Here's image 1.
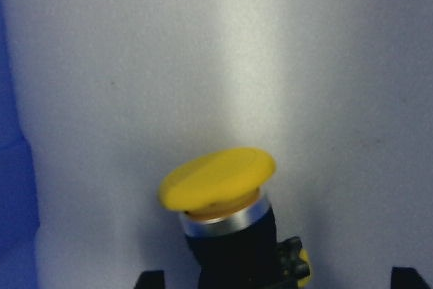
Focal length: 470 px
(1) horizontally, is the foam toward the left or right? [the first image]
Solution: right
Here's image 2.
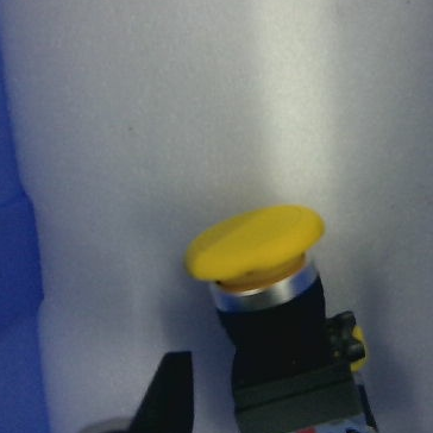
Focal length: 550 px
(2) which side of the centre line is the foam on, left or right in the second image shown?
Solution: right
